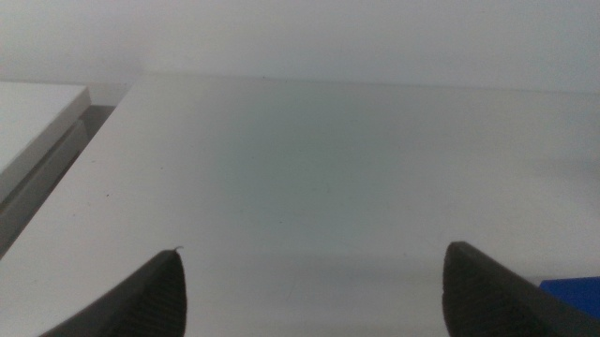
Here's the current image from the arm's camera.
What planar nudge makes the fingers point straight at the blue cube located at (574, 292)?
It needs 16.3 cm to the right and 9.6 cm down.
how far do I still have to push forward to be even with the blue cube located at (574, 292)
11.1 cm forward.
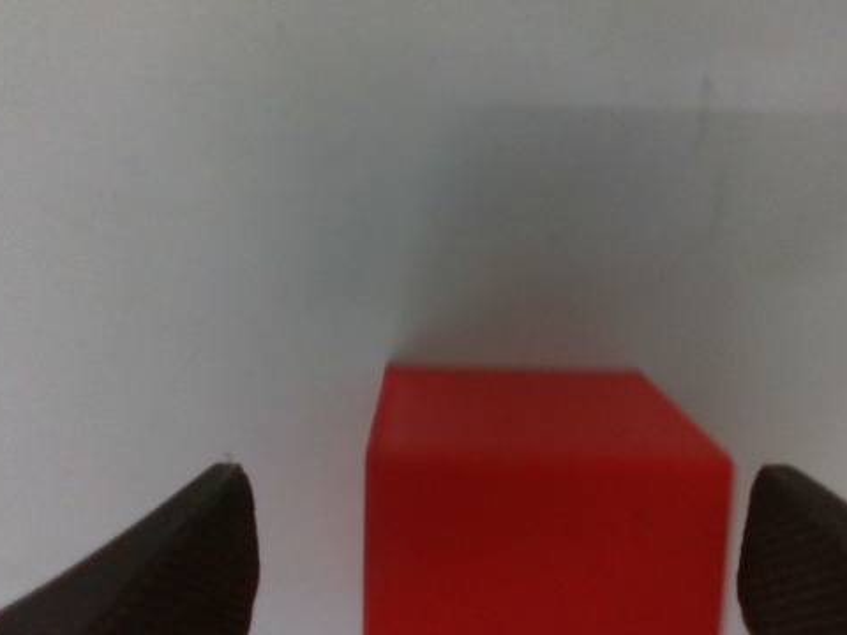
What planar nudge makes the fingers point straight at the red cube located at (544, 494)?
It needs 0.6 cm to the right and 1.3 cm up.
